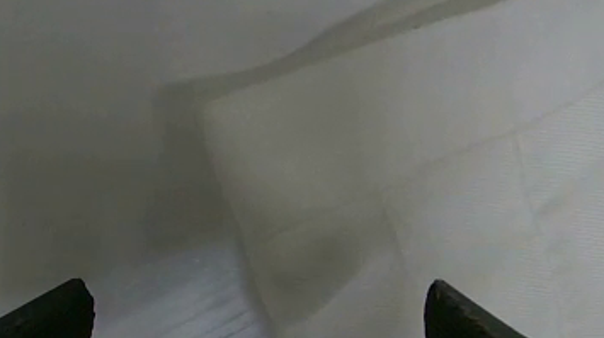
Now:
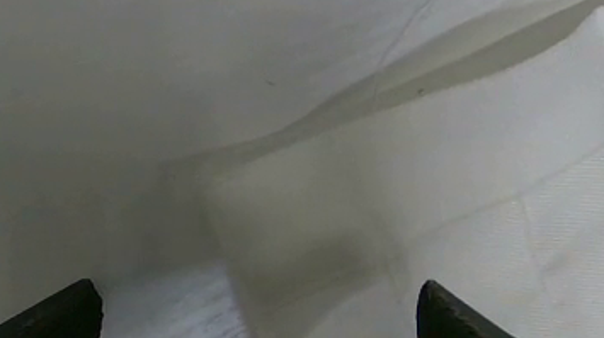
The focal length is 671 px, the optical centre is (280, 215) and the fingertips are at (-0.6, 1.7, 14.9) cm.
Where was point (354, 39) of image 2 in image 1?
out of view
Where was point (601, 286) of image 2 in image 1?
[595, 231]
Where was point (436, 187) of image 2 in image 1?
[434, 120]
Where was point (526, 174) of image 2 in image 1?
[522, 111]
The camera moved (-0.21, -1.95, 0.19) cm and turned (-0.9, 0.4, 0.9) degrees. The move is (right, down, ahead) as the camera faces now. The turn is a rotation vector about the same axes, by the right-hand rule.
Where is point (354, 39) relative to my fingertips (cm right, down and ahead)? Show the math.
Same point in image 1: out of view, so can't triangulate
Depth ≈ 15.0 cm
Right of the camera = (x − centre x) × depth ÷ focal length = (354 − 280) × 15.0 ÷ 671 = 1.7 cm
Down from the camera = (y − centre y) × depth ÷ focal length = (39 − 215) × 15.0 ÷ 671 = -3.9 cm
From the fingertips = (right, down, depth) − fingertips = (1.7, -3.9, 15.0) − (-0.6, 1.7, 14.9) = (2.3, -5.6, 0.1) cm
Would closing now pinch that exact spot? no
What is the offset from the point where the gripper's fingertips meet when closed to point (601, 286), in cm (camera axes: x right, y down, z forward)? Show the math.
Same point in image 1: (595, 231)
Lens distortion: small
Corrected for the turn = (595, 231) rotated by (0.9, -0.4, -0.9) degrees = (589, 216)
Disparity in y = 216 − 286 = -70 px
Pixels from centre = 216 − 215 = 1 px
Depth = (focal length × move down − pixels from centre × move ahead) ÷ disparity = (671 × (-1.95) − 1 × 0.19) ÷ (-70) = (-1308.45 − 0.19) ÷ (-70) = -1308.64 ÷ (-70) = 18.7 cm
Right of the camera = (x − centre x) × depth ÷ focal length = (601 − 280) × 18.7 ÷ 671 = 8.9 cm
Down from the camera = (y − centre y) × depth ÷ focal length = (286 − 215) × 18.7 ÷ 671 = 2.0 cm
From the fingertips = (right, down, depth) − fingertips = (8.9, 2.0, 18.7) − (-0.6, 1.7, 14.9) = (9.5, 0.3, 3.8) cm
Would closing now pinch that exact spot? no
